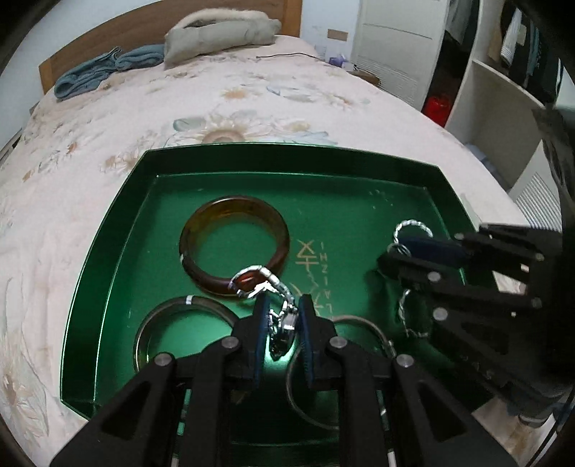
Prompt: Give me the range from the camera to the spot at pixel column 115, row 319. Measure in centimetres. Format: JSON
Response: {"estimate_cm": 11.1}

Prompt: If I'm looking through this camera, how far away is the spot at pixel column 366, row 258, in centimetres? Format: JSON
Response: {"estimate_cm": 15.3}

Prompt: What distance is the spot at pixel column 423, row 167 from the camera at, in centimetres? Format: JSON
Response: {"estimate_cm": 18.3}

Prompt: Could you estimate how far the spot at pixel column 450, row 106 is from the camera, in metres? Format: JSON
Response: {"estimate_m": 0.820}

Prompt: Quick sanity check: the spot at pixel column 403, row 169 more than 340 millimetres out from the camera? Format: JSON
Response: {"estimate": false}

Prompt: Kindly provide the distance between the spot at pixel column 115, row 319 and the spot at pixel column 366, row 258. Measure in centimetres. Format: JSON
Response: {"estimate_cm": 18.5}

